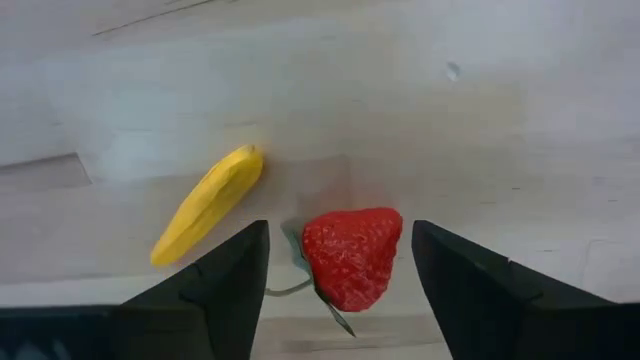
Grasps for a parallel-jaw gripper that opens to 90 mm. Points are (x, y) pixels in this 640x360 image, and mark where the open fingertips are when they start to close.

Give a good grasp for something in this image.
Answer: [[163, 176], [243, 237]]

